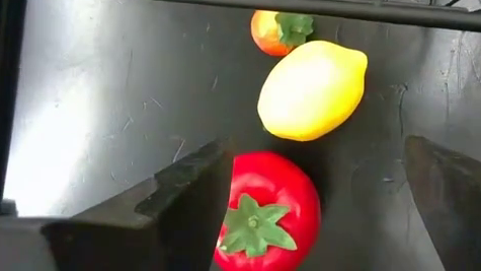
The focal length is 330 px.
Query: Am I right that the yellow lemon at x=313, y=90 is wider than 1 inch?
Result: yep
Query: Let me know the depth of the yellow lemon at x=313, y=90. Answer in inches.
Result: 6.8 inches
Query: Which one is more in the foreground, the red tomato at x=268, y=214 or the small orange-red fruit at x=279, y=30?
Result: the red tomato
